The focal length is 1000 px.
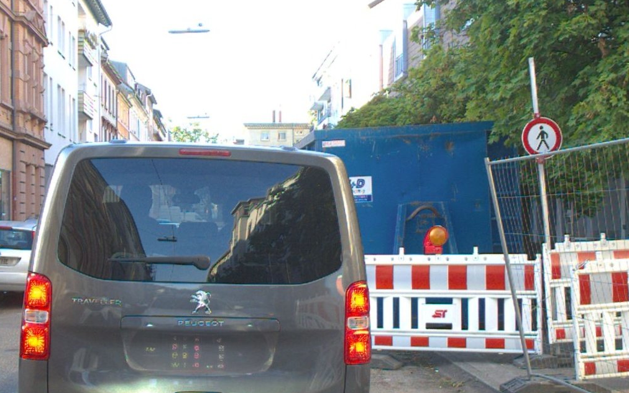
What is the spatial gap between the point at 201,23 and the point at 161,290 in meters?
28.6

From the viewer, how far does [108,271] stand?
4897 mm

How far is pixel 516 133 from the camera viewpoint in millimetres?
12273

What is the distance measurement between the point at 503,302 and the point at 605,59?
3.37 metres

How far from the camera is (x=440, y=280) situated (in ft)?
35.2

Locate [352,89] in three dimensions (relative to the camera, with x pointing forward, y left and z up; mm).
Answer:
(71690, -2644, 7264)

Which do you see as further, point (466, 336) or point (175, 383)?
point (466, 336)

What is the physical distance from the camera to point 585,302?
27.9 ft

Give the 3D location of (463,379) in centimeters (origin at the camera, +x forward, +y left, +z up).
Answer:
(1012, -149, -175)

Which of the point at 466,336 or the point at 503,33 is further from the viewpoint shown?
the point at 503,33

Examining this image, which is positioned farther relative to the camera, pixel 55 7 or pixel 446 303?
pixel 55 7

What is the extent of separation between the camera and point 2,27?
3185cm

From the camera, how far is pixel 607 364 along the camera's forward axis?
8.79 metres

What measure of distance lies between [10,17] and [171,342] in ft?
97.6

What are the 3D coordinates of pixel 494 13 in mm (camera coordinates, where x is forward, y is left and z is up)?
(11732, -2080, 2017)

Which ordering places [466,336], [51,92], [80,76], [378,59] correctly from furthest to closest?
[378,59] → [80,76] → [51,92] → [466,336]

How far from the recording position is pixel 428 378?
10114 mm

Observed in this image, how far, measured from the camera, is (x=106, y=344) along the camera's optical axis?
485 centimetres

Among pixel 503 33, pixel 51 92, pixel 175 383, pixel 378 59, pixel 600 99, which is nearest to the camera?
pixel 175 383

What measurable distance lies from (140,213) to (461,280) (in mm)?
6183

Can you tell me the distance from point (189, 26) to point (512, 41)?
22.9 metres

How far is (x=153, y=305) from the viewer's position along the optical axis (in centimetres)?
483

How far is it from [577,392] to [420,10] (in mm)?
5801
